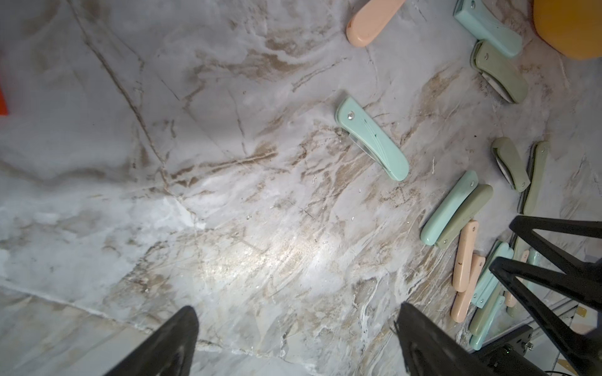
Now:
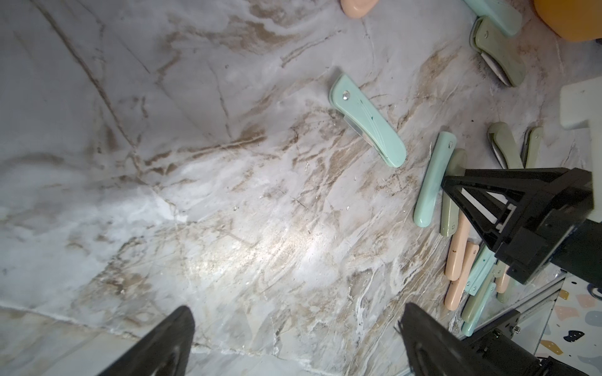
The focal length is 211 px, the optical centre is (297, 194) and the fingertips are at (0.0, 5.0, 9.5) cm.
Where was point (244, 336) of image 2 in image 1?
[253, 337]
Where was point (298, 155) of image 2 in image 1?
[306, 169]
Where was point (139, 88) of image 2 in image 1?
[169, 113]
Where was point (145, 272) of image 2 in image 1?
[167, 273]
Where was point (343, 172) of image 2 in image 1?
[348, 185]
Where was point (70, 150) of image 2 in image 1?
[111, 166]
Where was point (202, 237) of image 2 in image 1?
[218, 243]
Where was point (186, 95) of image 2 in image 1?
[208, 118]
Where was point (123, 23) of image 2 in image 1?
[159, 60]
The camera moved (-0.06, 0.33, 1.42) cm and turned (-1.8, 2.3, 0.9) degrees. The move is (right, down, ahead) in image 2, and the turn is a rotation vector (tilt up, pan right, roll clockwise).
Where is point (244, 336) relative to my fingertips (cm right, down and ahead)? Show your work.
In image 1: (253, 337)
Lens distortion: small
With the camera's turn undone = (253, 337) rotated by (1.8, -2.3, -0.9) degrees = (247, 329)
Shift in y = 329 − 336 = -7 px, too small to triangulate
Depth by eye ≈ 19.1 cm
Right of the camera ≈ -4.8 cm
Down from the camera ≈ 12.0 cm
From the fingertips = (right, down, depth) − fingertips = (-4.8, 12.0, 19.1) − (0.0, 5.0, 9.5) = (-4.8, 7.0, 9.6) cm
Between the fingers? no
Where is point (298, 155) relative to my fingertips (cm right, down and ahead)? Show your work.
In image 1: (306, 169)
Lens distortion: small
With the camera's turn undone = (306, 169) rotated by (1.8, -2.3, -0.9) degrees = (297, 162)
Shift in y = 162 − 155 = 7 px, too small to triangulate
Depth by eye ≈ 16.8 cm
Right of the camera ≈ 0.1 cm
Down from the camera ≈ -2.9 cm
From the fingertips = (right, down, depth) − fingertips = (0.1, -2.9, 16.8) − (0.0, 5.0, 9.5) = (0.1, -7.9, 7.3) cm
Between the fingers? no
